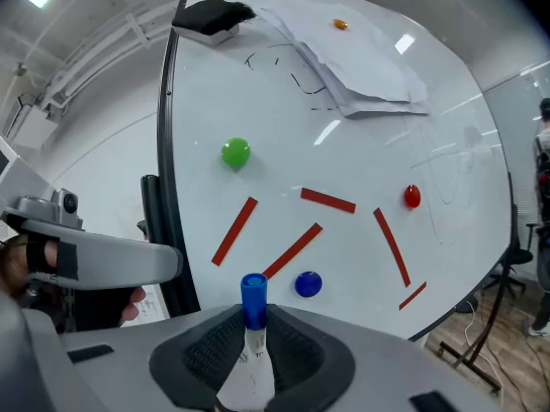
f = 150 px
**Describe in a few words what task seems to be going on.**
Handling a marker at a whiteboard

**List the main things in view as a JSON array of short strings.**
["whiteboard", "blue-capped marker", "green magnet", "red magnet", "blue magnet", "small orange object", "red strips", "white paper", "black eraser", "gripper", "person's hand", "office chair"]

**From this photo, how wide is the blue magnet at [307, 284]?**
Roughly 3.0 centimeters

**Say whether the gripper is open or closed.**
Closed around a marker

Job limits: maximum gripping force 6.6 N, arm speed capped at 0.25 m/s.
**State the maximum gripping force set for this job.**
6.6 N

